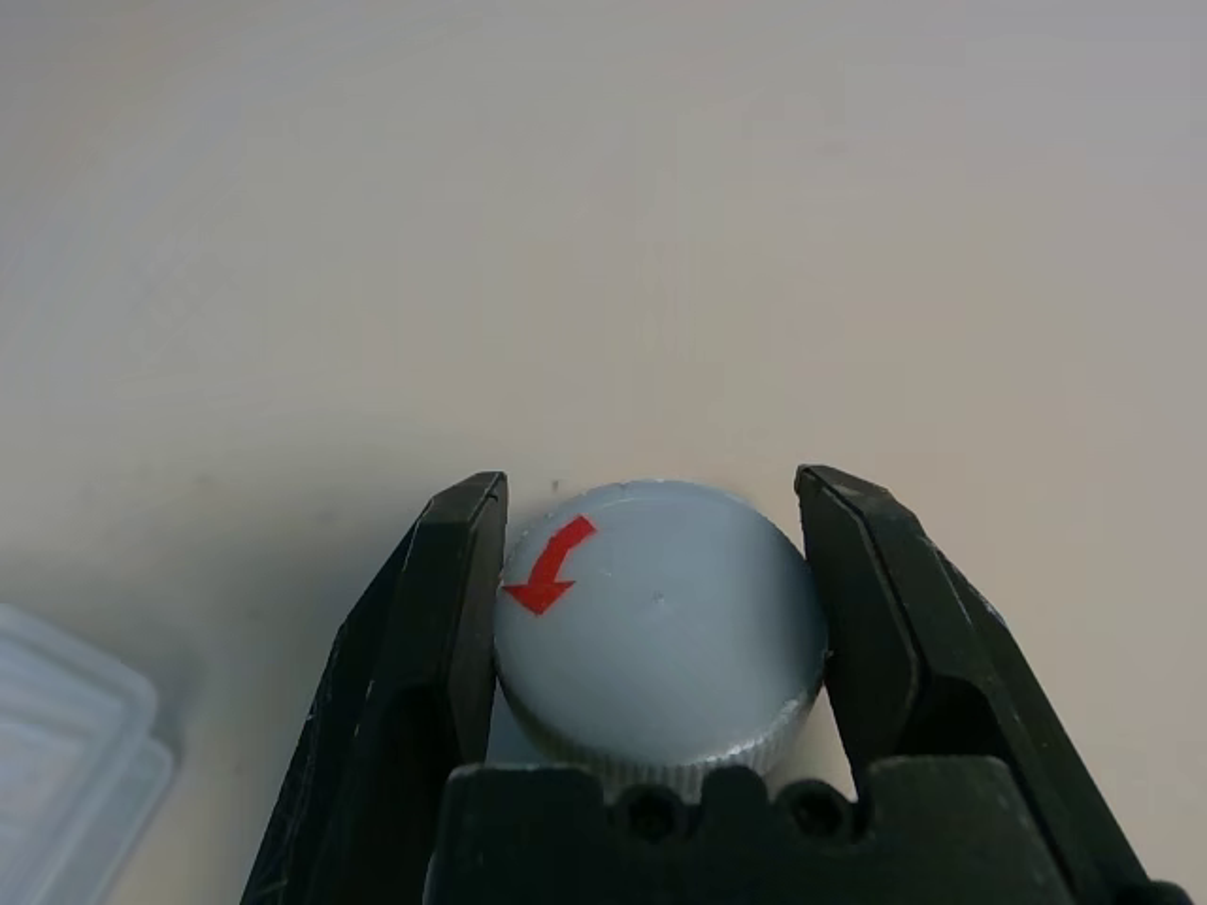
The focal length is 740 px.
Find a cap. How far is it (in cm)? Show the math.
Location: (661, 626)
Endpoints: (497, 611), (824, 659)
Size in the image = √((824 - 497)² + (659 - 611)²) = 331 px
True size ≈ 4.7 cm
Distance = focal length × true size / size in the image = 740 × 4.7 / 331 = 10.5 cm
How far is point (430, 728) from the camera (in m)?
0.079
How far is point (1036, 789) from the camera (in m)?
0.065
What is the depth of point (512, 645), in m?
0.105
